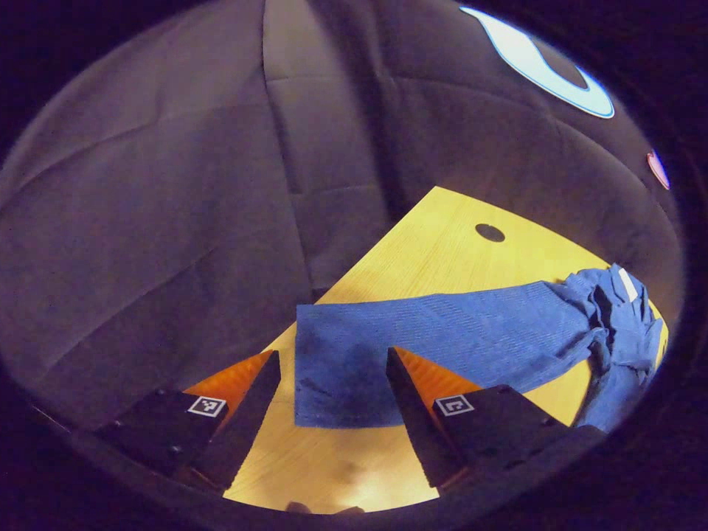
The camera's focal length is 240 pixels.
Please tell me whether the surface at x=316, y=316 or the surface at x=376, y=369 is farther from the camera. -> the surface at x=316, y=316
What's the distance to the surface at x=476, y=327 from the camera position? Roughly is fine. -> 22 cm
I'd like the distance from the camera to the surface at x=311, y=328. Roughly is fine. -> 21 cm
please estimate depth for the surface at x=514, y=357
Roughly is fine. -> 19 cm
I'd like to know the distance between the surface at x=514, y=357 and the surface at x=476, y=327. Roughly is fine. -> 6 cm
Guess how far the surface at x=517, y=375 is from the lens. Roughly is fine. -> 17 cm
Is the gap between the camera and the surface at x=361, y=435 smaller than 7 cm? Answer yes or no. -> no
